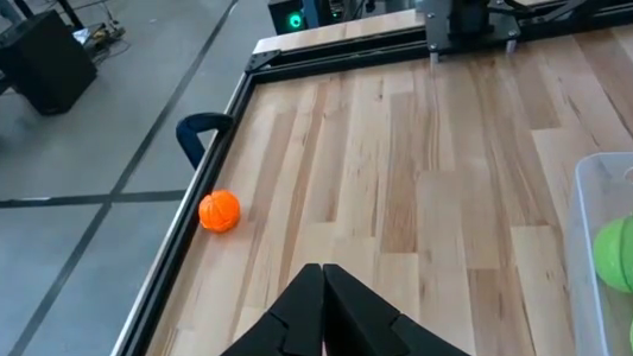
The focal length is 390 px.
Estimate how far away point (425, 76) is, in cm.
57.7
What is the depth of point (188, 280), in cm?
45.4
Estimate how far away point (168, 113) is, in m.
2.489
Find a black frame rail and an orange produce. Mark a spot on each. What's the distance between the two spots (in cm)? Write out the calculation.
Black frame rail: pixel (555, 18), depth ≈ 54.0 cm
Orange produce: pixel (220, 203), depth ≈ 46.9 cm
Offset across the image ≈ 53.2 cm
Depth offset = 54.0 - 46.9 = 7.1 cm
Distance = sqrt(offset across the image^2 + depth offset^2) = sqrt(53.2^2 + 7.1^2) = 53.7 cm
